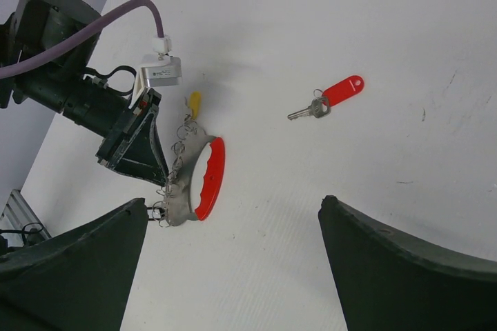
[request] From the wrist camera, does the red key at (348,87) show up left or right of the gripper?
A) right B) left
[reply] A)
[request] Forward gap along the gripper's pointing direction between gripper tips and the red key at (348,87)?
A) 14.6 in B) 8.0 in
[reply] B)
